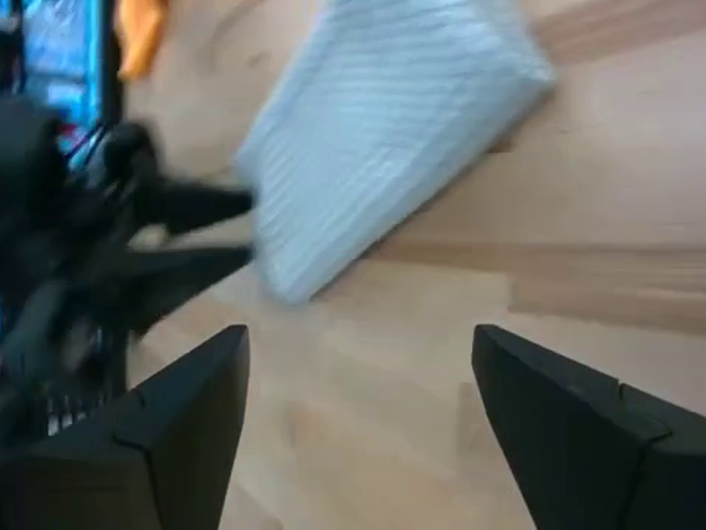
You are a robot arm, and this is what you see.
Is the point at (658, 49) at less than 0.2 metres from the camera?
Yep.

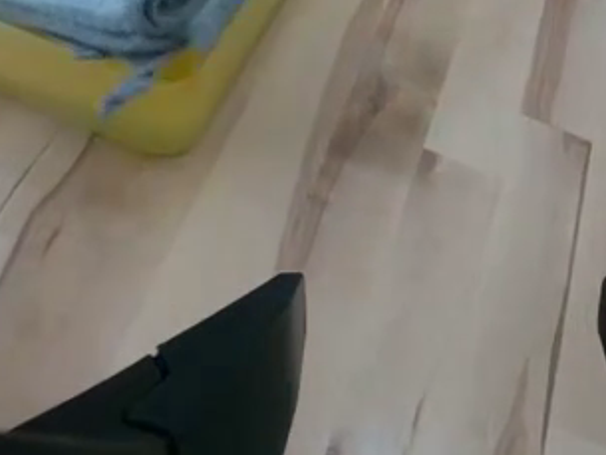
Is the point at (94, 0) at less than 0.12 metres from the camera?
Nope.

